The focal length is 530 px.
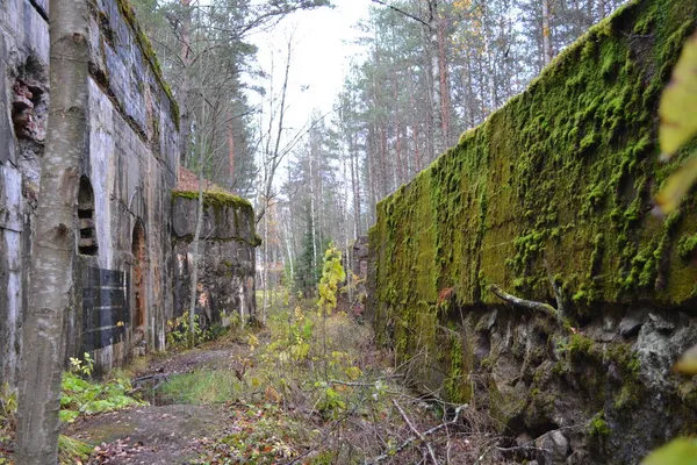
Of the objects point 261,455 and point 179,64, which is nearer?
point 261,455

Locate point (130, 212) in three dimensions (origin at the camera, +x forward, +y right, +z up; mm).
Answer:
(9414, -3896, 364)

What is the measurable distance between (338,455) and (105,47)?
7.31 meters

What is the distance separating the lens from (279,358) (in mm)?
5543

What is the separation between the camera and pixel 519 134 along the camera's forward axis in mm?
4051

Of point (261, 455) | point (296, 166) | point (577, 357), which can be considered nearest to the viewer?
point (577, 357)

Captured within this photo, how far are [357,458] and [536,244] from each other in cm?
190

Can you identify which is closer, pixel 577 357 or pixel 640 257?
pixel 640 257

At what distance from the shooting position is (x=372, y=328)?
30.9 ft

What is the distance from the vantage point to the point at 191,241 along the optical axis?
1316 cm

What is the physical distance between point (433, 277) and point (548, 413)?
8.97 ft

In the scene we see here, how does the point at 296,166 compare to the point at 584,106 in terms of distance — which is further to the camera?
the point at 296,166

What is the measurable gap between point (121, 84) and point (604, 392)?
8.73 meters

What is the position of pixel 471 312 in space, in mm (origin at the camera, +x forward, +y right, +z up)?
(4961, 1155, -750)

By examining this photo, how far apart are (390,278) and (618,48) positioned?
5907 mm

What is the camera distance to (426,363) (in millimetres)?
5754

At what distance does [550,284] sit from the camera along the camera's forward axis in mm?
3504

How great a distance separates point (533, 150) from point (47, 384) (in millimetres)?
3339

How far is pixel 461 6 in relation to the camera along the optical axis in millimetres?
17719

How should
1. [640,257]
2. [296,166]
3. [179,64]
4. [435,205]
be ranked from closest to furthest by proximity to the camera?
[640,257]
[435,205]
[179,64]
[296,166]

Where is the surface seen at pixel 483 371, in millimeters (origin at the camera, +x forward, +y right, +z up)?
(4391, 1129, -1158)

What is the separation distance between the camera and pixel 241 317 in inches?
546

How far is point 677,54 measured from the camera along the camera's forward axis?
241cm
